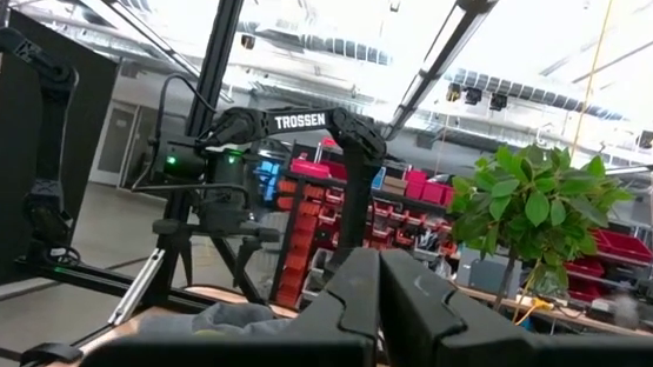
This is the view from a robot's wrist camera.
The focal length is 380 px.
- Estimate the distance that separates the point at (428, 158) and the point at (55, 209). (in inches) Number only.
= 175.2
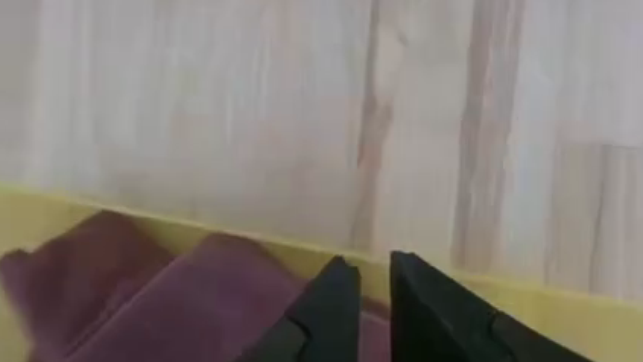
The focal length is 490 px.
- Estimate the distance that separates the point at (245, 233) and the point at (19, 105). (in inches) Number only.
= 4.1
